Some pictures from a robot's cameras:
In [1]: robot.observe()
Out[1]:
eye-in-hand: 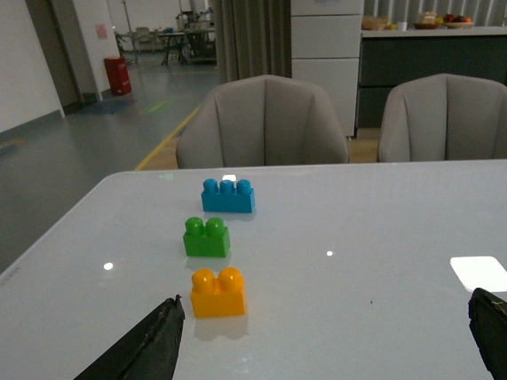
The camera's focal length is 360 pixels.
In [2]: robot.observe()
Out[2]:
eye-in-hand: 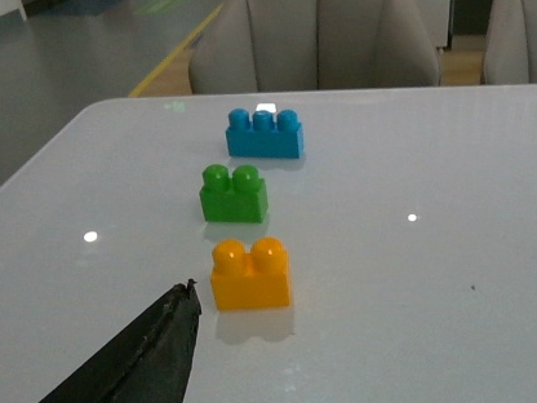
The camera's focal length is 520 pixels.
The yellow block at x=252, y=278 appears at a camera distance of 425 mm.
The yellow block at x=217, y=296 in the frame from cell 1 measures 64 mm across.
